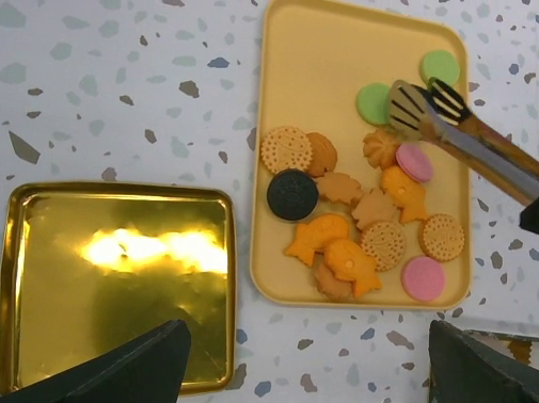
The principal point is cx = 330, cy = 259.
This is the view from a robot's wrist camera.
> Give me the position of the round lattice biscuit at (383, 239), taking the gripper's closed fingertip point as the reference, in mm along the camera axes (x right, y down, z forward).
(58, -43, 243)
